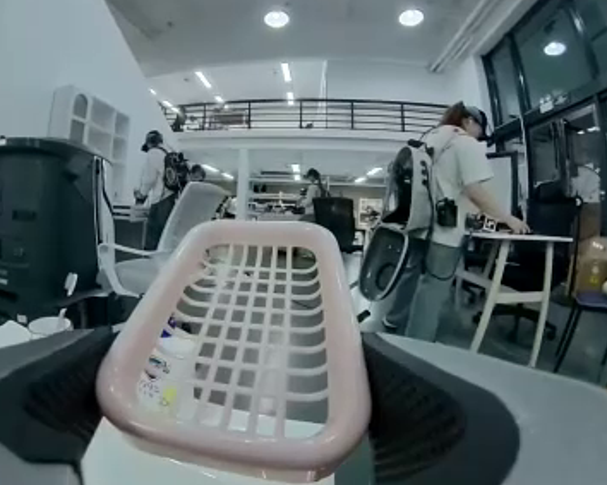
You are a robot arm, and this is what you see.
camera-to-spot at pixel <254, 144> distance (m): 5.38
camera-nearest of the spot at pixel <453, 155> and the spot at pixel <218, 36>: spot at pixel <453, 155>
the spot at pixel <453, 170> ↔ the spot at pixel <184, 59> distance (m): 6.77
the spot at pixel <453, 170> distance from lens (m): 1.24
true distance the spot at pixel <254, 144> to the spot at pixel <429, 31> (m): 4.71
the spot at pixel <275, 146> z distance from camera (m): 5.38
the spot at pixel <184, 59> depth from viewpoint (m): 5.06
